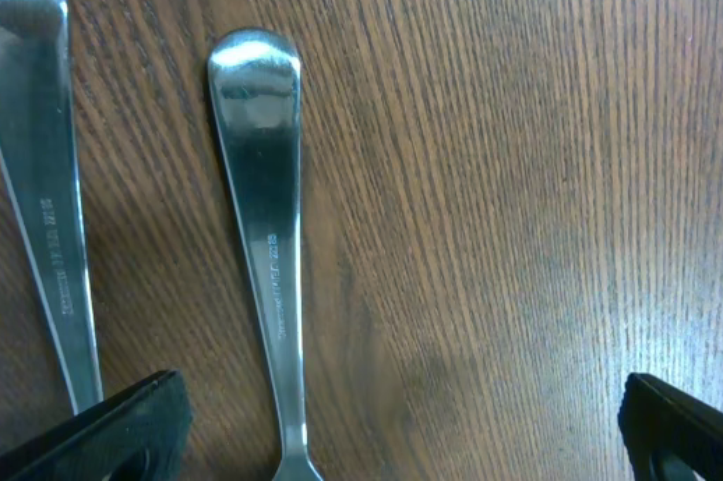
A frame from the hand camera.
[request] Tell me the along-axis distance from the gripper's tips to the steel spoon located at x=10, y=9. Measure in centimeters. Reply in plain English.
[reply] The steel spoon located at x=10, y=9 lies ahead of the gripper tips, along the gripper axis, by 2.7 centimeters.
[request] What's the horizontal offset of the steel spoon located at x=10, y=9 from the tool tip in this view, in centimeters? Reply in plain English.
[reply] The left/right gap between the gripper fingers and the steel spoon located at x=10, y=9 measures 7.7 centimeters left.
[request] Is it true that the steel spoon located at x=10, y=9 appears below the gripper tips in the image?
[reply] No.
